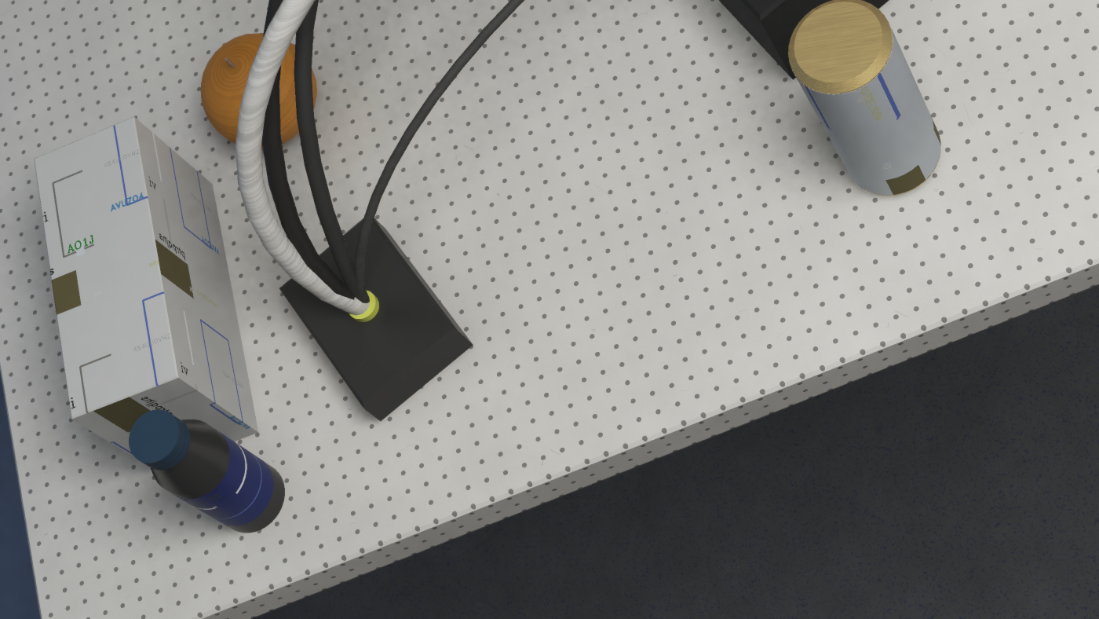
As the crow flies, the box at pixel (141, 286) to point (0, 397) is 0.9 meters.
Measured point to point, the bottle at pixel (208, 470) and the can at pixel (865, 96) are 0.4 meters apart.
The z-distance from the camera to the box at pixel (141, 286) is 1.3 meters.
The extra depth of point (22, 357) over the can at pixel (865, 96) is 0.3 meters.
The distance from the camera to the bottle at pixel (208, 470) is 1.2 meters.
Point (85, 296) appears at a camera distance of 1.3 meters.
